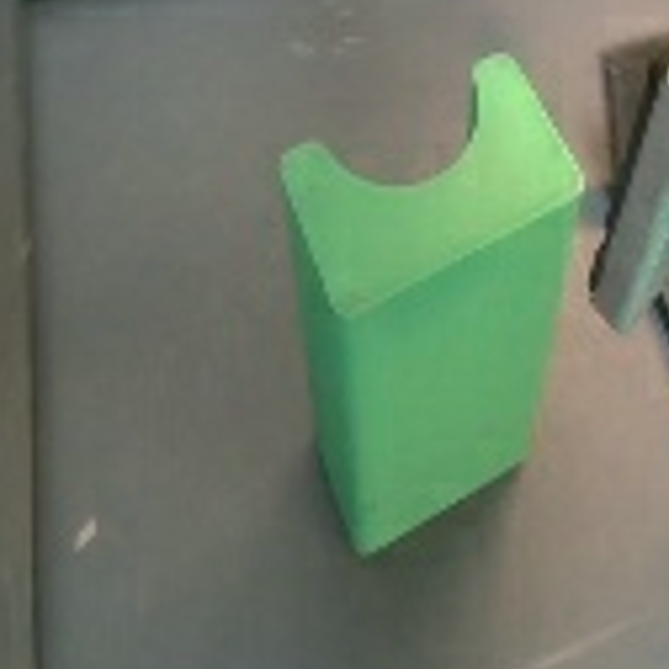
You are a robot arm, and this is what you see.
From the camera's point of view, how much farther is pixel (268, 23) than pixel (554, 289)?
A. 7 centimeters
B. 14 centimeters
B
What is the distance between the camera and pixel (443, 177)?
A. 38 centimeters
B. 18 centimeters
B
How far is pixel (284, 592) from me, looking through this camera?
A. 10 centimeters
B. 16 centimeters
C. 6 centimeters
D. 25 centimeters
D
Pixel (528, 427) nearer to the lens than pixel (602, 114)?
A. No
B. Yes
B
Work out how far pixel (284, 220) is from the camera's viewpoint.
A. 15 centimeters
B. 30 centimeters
B
